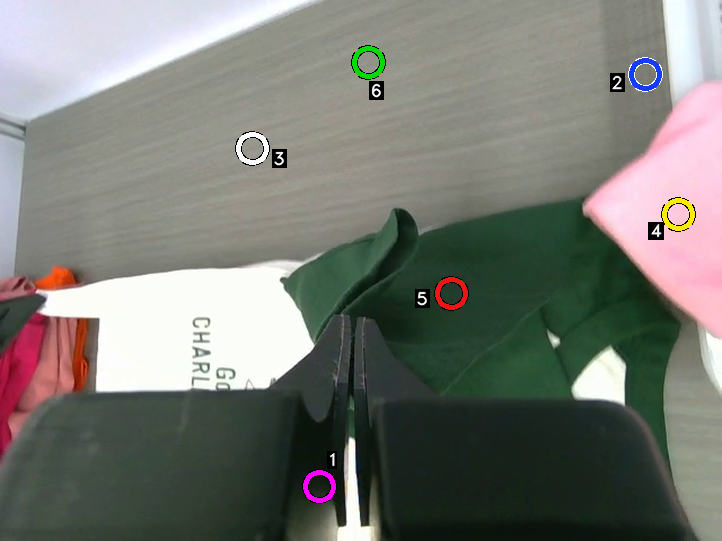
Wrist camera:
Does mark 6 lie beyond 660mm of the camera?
no

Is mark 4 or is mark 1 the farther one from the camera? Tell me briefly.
My answer is mark 4.

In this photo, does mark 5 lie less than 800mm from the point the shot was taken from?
yes

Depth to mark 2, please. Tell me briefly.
I'd say 326mm.

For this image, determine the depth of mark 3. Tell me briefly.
Around 503mm.

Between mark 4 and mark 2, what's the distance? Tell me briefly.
Best guess: 177mm.

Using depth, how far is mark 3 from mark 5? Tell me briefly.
The distance is about 295mm.

